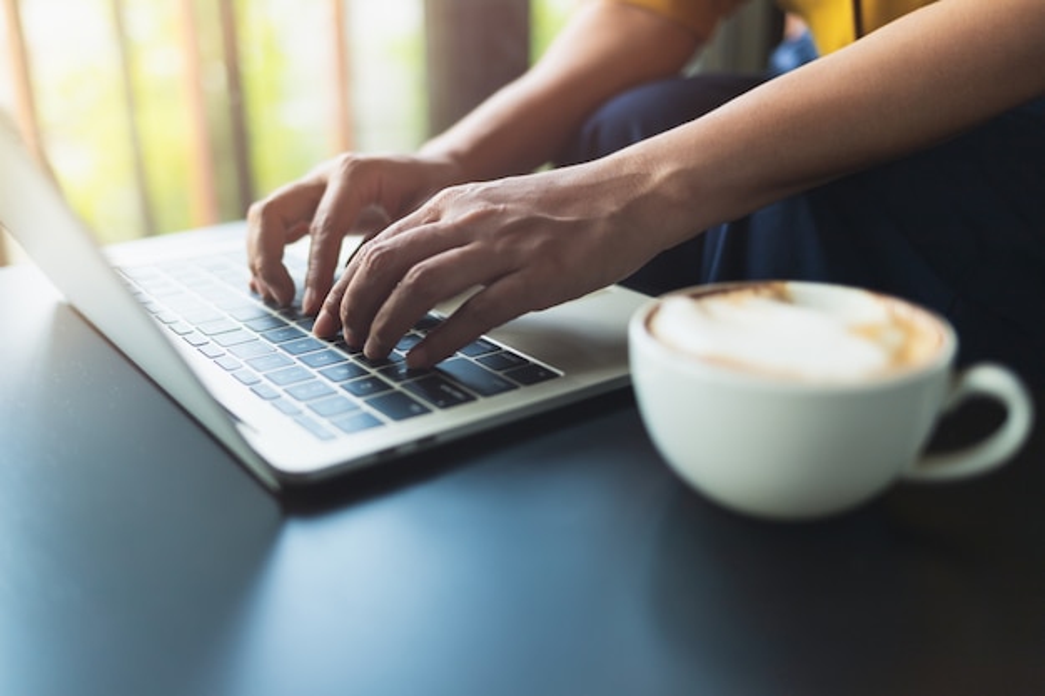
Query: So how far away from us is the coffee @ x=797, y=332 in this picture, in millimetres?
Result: 505 mm
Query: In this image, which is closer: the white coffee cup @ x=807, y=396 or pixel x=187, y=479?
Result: the white coffee cup @ x=807, y=396
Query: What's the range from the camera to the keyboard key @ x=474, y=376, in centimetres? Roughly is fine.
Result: 64 cm
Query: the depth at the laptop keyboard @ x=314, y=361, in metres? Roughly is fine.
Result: 0.66 m
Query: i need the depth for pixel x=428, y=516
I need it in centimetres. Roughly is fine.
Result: 56 cm
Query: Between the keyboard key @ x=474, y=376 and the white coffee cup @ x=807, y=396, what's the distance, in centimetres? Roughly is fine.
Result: 20 cm
